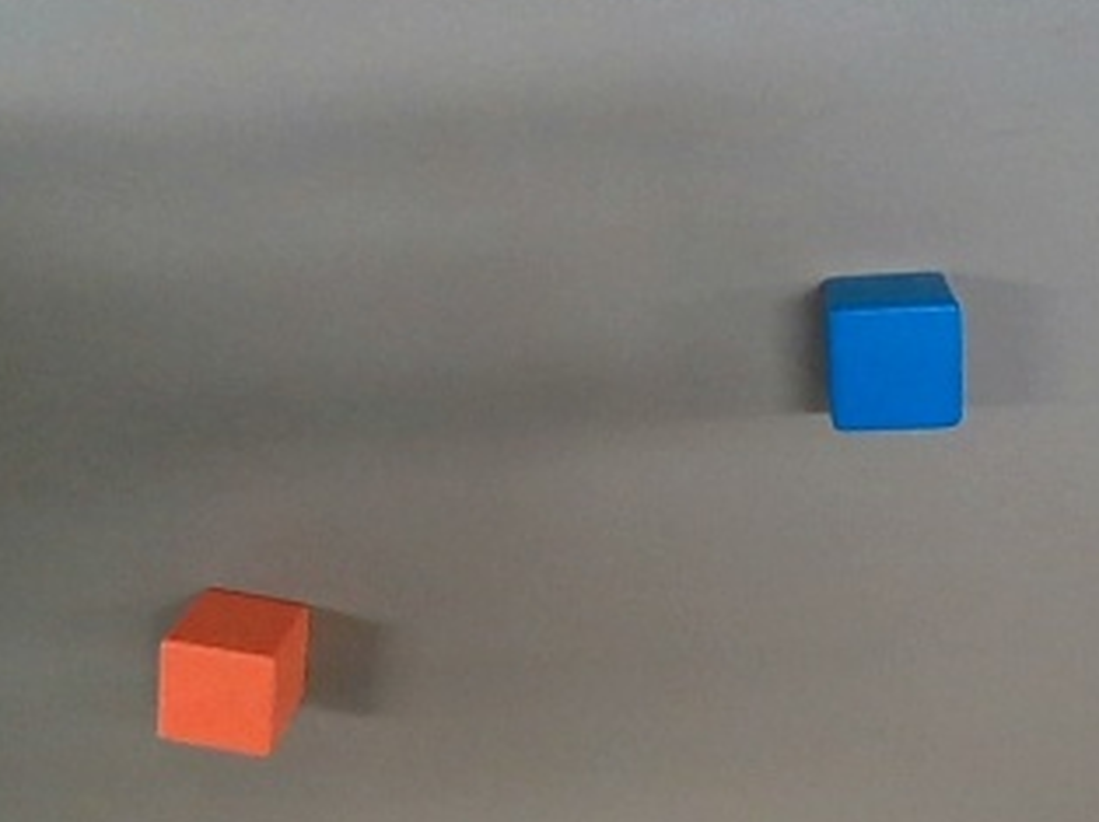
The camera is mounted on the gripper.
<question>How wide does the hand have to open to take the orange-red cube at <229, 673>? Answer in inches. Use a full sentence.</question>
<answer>Side to side, the width of the orange-red cube at <229, 673> is about 2.4 inches.</answer>
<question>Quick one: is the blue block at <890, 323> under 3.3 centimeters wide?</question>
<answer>Nope.</answer>
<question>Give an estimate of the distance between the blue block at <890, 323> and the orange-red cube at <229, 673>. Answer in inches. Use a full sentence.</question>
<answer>As the crow flies, the blue block at <890, 323> to the orange-red cube at <229, 673> is 12.3 inches.</answer>
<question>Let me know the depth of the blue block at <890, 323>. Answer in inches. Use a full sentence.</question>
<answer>The blue block at <890, 323> is at a depth of 20.0 inches.</answer>
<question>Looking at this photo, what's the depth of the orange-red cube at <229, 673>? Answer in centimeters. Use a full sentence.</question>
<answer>The distance between the lens and the orange-red cube at <229, 673> is 57.0 centimeters.</answer>
